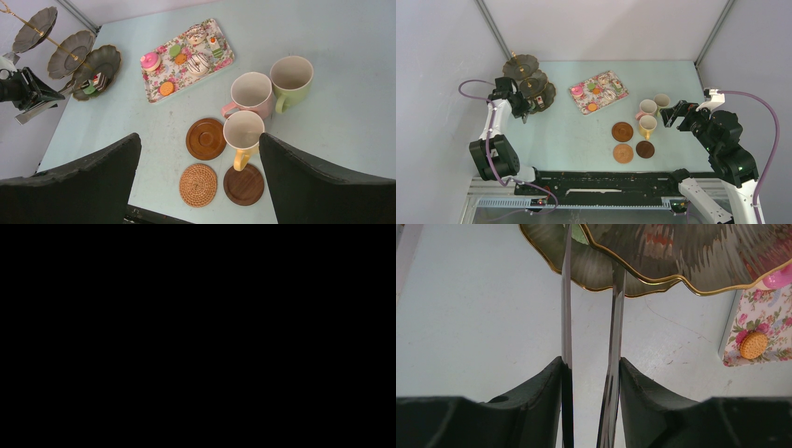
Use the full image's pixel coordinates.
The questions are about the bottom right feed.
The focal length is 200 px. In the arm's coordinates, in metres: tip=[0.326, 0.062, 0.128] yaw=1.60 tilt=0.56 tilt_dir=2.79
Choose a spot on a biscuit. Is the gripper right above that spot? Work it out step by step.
Biscuit: pixel (754, 344)
Going straight down, the gripper lands at: (572, 317)
Gap right in the image: about 0.303 m
Gap up in the image: about -0.062 m
Image right, in the arm's axes = (cos(yaw), sin(yaw)) = (cos(1.60), sin(1.60)) = (-0.029, 1.000)
Image up, in the arm's axes = (-sin(yaw), cos(yaw)) = (-1.000, -0.029)
Move = gap right * image right + gap up * image up = 0.303 * (-0.029, 1.000) + (-0.062) * (-1.000, -0.029) = (0.053, 0.305) m
Target = tip + move = (0.326, 0.062) + (0.053, 0.305) = (0.379, 0.367) m
Distance to move = sqrt(0.053^2 + 0.305^2) = 0.310 m
Lined up (within 0.02 m)? 0.310 >= 0.02, so no
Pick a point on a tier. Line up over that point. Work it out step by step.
Tier: pixel (685, 257)
Going straight down, the gripper lands at: (572, 317)
Gap right in the image: about 0.054 m
Gap up in the image: about 0.071 m
Image right, in the arm's axes = (cos(yaw), sin(yaw)) = (cos(1.60), sin(1.60)) = (-0.029, 1.000)
Image up, in the arm's axes = (-sin(yaw), cos(yaw)) = (-1.000, -0.029)
Move = gap right * image right + gap up * image up = 0.054 * (-0.029, 1.000) + 0.071 * (-1.000, -0.029) = (-0.073, 0.052) m
Target = tip + move = (0.326, 0.062) + (-0.073, 0.052) = (0.253, 0.114) m
Distance to move = sqrt((-0.073)^2 + 0.052^2) = 0.090 m
Already lined up (within 0.02 m)? 0.090 >= 0.02, so no
